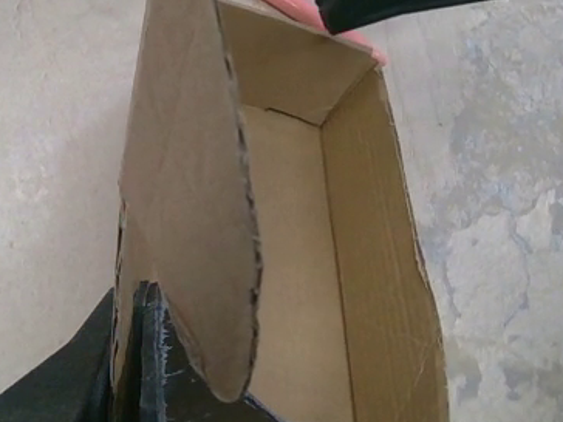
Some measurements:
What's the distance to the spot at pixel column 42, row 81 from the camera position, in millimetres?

286

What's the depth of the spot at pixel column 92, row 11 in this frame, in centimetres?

31.4

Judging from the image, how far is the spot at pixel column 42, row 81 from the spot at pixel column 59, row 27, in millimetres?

33

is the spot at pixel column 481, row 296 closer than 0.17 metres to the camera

no

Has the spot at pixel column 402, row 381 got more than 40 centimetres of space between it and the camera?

no

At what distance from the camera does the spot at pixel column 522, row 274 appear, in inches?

14.1

